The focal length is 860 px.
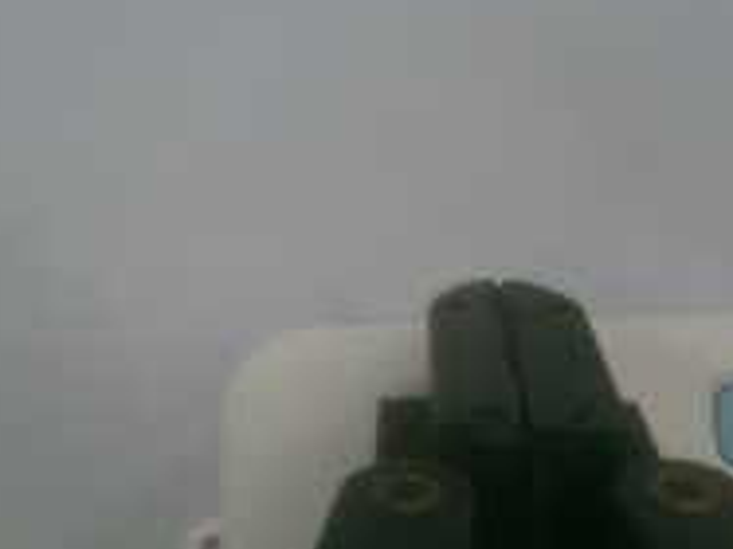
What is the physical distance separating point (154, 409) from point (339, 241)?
0.042 meters

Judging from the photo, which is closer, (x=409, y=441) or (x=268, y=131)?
(x=409, y=441)

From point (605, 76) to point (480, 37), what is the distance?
0.025 meters

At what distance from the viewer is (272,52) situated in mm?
158

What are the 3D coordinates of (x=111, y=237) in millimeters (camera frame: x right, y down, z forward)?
(-43, -6, 149)

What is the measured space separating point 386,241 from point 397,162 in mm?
15

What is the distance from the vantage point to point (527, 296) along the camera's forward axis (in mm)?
102

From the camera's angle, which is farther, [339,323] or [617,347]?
[339,323]

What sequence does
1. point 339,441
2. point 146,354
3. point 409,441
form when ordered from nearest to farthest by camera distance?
point 409,441
point 339,441
point 146,354

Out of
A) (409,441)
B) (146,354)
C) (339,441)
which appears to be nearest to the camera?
(409,441)

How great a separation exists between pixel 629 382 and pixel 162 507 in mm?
76

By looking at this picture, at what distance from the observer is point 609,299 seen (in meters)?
0.148

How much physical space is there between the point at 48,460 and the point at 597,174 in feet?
0.346

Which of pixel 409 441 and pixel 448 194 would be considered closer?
pixel 409 441

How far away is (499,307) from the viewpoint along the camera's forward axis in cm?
10.0

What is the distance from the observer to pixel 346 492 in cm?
7.3

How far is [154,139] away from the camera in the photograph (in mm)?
154

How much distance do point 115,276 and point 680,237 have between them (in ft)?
0.325

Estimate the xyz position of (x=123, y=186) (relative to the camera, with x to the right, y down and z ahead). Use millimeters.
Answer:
(-42, -15, 151)

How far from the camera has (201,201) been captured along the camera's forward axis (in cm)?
15.1

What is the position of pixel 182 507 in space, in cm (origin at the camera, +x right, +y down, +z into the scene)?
(-2.9, 3.7, 13.8)

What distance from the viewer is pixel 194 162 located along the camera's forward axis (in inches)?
6.01

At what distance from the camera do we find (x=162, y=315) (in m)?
0.146
